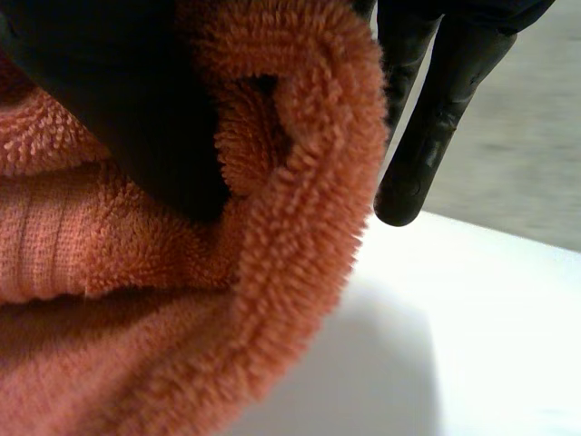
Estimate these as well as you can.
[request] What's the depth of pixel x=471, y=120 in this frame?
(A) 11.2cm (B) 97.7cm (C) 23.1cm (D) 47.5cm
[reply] (D) 47.5cm
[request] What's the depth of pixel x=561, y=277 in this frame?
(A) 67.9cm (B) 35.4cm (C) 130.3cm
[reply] (B) 35.4cm
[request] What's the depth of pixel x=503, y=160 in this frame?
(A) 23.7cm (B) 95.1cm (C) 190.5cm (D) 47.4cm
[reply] (D) 47.4cm
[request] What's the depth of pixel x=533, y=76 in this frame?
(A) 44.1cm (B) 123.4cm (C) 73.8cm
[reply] (A) 44.1cm
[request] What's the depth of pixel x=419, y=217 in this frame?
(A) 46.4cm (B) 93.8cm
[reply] (A) 46.4cm
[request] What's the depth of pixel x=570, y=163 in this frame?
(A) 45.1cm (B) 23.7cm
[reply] (A) 45.1cm
